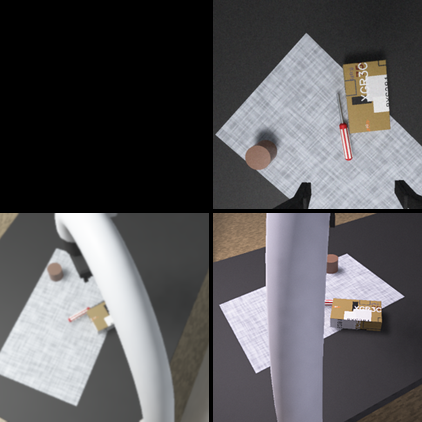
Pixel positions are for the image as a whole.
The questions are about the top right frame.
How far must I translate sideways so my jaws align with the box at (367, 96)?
4 cm right
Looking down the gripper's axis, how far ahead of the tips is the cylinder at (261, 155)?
about 19 cm
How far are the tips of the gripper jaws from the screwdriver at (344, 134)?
about 22 cm
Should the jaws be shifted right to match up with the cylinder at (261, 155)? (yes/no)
no
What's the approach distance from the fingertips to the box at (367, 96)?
about 20 cm
